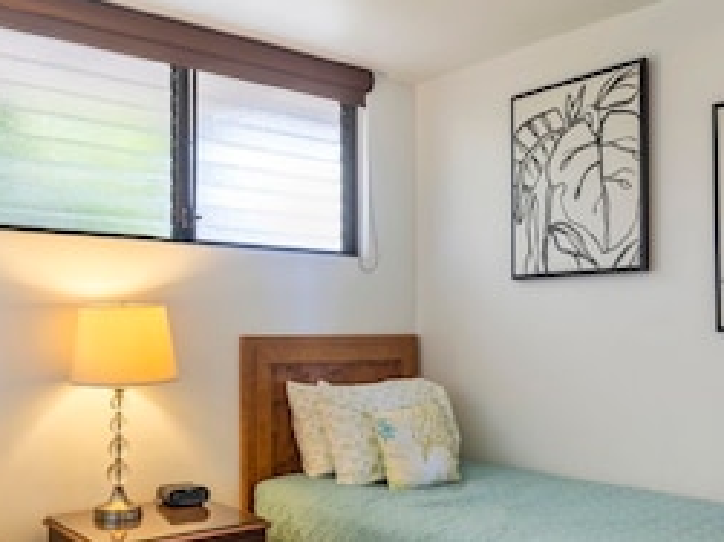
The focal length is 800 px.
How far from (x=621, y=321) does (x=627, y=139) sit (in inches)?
26.0

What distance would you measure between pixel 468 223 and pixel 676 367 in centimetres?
114

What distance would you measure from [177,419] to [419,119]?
1844mm

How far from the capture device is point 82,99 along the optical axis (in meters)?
2.91

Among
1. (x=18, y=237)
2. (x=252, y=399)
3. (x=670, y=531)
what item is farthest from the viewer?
(x=252, y=399)

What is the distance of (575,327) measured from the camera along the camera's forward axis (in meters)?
3.16

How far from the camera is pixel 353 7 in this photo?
117 inches

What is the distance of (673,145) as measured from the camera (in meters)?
2.92

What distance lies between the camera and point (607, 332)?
3.06 m

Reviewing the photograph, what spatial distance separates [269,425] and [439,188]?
1.37m

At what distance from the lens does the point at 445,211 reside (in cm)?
373

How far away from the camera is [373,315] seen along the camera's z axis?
3.62m

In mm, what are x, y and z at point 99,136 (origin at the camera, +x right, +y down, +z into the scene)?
(-955, -472, 2949)

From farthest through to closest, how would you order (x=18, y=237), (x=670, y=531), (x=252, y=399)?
(x=252, y=399) → (x=18, y=237) → (x=670, y=531)

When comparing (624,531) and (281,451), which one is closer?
(624,531)

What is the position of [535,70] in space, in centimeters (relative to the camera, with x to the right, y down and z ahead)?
(69, -79, 339)

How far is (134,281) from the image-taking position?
2.88m

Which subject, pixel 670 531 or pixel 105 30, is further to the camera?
pixel 105 30

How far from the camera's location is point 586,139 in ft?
10.4

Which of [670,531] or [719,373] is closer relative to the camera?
[670,531]

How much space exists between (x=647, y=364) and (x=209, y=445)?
5.44 feet

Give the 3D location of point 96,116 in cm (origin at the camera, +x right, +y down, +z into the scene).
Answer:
(-96, -54, 295)

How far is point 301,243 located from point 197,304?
2.14 ft
